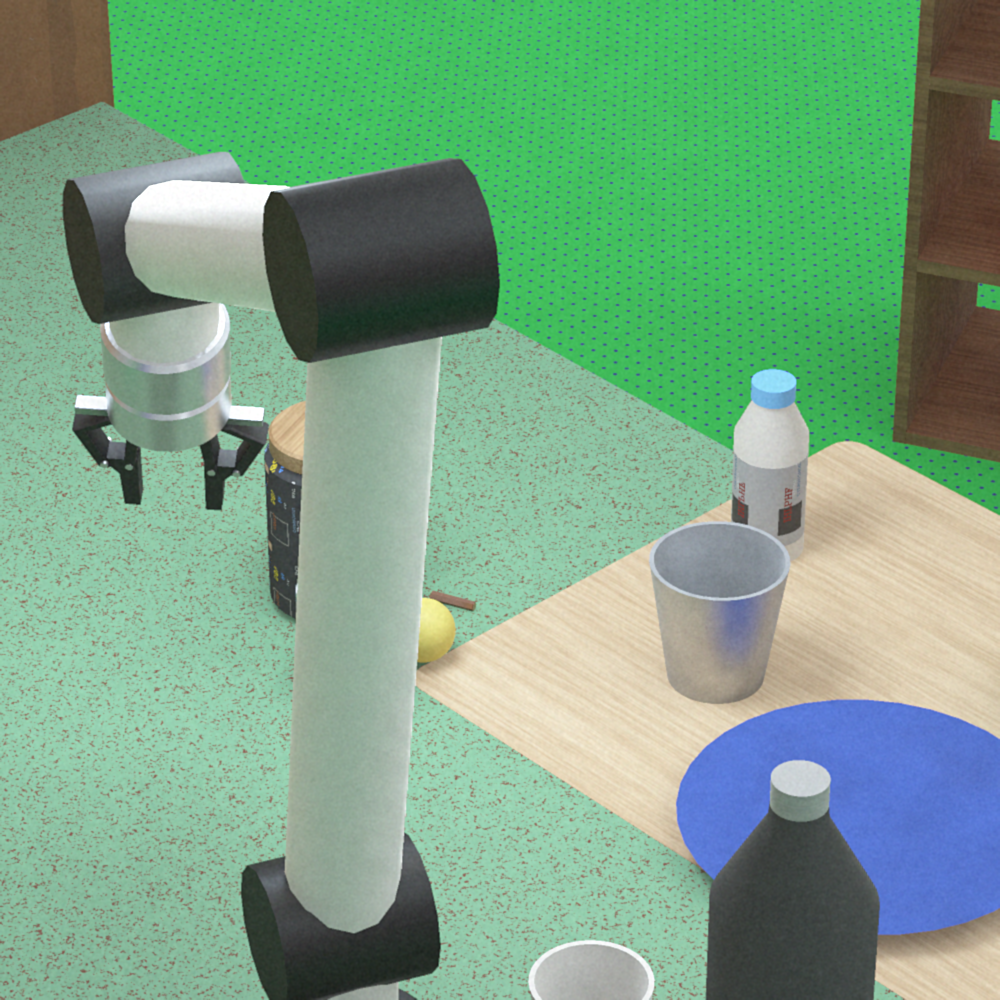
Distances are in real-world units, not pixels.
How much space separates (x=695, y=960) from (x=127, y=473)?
44.7cm

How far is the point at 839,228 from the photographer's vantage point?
456.4 centimetres

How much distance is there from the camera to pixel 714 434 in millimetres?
4181

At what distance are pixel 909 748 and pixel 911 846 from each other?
0.096 meters

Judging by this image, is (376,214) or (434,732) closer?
(376,214)

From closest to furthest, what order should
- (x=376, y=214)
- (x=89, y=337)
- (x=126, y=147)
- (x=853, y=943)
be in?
(x=376, y=214) → (x=853, y=943) → (x=89, y=337) → (x=126, y=147)

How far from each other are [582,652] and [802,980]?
635 millimetres

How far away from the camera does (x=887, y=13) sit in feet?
16.561

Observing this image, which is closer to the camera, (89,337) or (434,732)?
(434,732)

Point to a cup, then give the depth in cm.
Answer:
(718, 607), 245.2 cm

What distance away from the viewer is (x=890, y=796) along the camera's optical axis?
2.420 meters

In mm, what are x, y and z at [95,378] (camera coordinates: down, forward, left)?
(-90, 2854, 301)

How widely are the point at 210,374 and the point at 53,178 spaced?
0.959 meters

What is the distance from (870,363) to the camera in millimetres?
4305

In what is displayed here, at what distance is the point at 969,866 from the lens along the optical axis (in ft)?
7.737

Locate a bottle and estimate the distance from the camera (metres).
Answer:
(772,462), 2.598 metres

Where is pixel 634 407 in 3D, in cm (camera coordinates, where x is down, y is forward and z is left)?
(-6.8, 281.8, -9.9)

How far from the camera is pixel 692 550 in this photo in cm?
252.7

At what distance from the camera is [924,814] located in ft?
7.890
